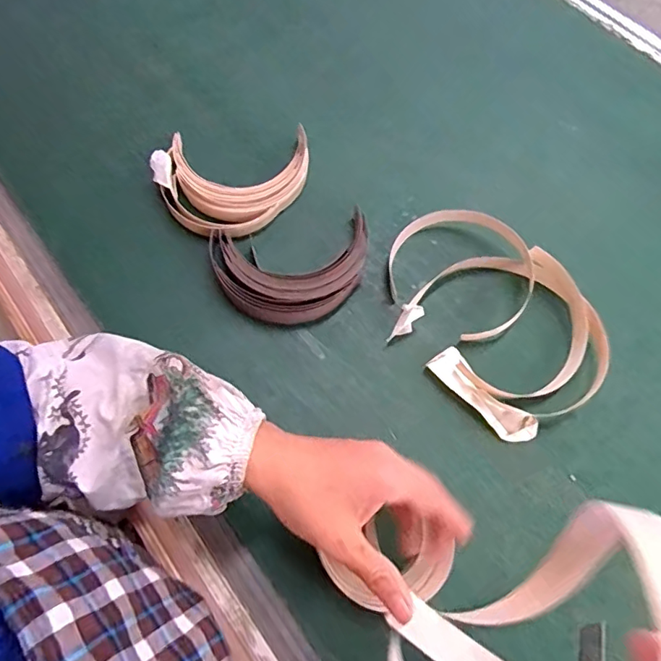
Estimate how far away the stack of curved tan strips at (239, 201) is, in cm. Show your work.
Opposite edges: (149, 167), (308, 167)
True size ≈ 18.2 cm
Apparent size = 308 - 149 = 159 px
Focal length ≈ 500 px
Distance from the camera = focal length × true size / apparent size = 500 × 18.2 / 159 = 57.2 cm
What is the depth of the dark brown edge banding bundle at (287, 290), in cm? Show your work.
Opposite edges: (212, 273), (367, 245)
True size ≈ 16.2 cm
Apparent size = √((367 - 212)² + (273 - 245)²) = 158 px
Distance from the camera = focal length × true size / apparent size = 500 × 16.2 / 158 = 51.3 cm
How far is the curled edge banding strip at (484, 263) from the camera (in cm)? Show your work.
Opposite edges: (387, 275), (535, 275)
True size ≈ 15.8 cm
Apparent size = 535 - 387 = 148 px
Distance from the camera = focal length × true size / apparent size = 500 × 15.8 / 148 = 53.4 cm
